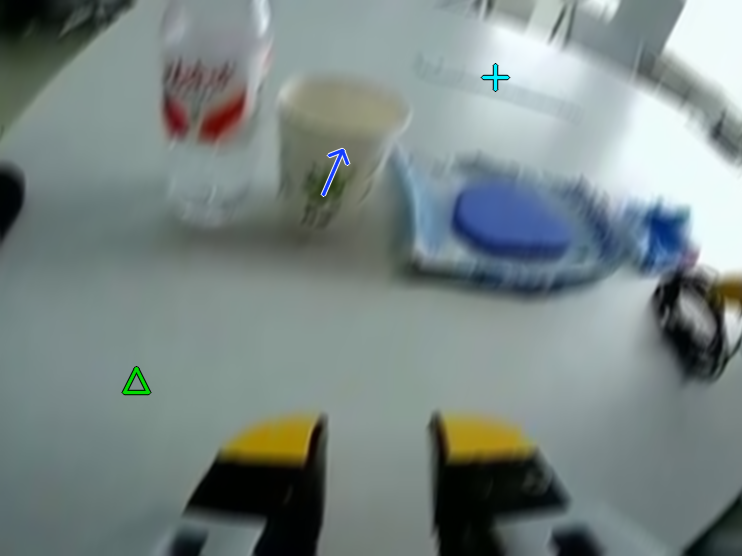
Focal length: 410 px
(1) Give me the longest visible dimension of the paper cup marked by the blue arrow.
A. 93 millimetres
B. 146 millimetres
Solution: A. 93 millimetres
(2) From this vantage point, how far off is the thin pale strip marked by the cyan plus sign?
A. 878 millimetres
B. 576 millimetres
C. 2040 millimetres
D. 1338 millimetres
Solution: B. 576 millimetres
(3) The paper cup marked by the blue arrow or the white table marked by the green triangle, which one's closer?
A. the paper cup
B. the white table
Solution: B. the white table
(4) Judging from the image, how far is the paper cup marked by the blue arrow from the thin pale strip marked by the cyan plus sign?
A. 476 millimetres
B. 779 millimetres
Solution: A. 476 millimetres
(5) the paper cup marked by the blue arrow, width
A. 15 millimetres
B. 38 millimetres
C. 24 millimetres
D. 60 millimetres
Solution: D. 60 millimetres
